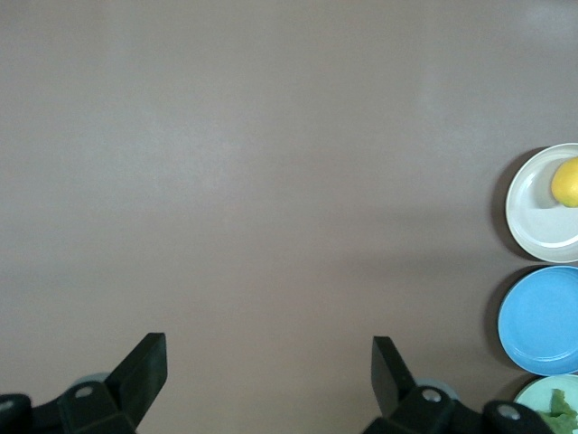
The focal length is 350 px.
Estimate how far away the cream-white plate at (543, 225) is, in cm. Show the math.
Real span ≈ 17.6 cm
Edges: (541, 151), (541, 259)
Apparent span = 259 - 151 = 108 px
Distance from the camera = focal length * real span / apparent span = 350 * 17.6 / 108 = 57.0 cm
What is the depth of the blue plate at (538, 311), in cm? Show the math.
Real span ≈ 18.0 cm
Edges: (537, 270), (537, 373)
Apparent span = 373 - 270 = 103 px
Distance from the camera = focal length * real span / apparent span = 350 * 18.0 / 103 = 61.2 cm
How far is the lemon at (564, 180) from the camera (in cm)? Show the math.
Real span ≈ 6.8 cm
Edges: (564, 162), (564, 204)
Apparent span = 204 - 162 = 42 px
Distance from the camera = focal length * real span / apparent span = 350 * 6.8 / 42 = 56.7 cm
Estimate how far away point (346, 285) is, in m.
0.59
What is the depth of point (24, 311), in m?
0.60
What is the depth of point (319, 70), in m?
0.56
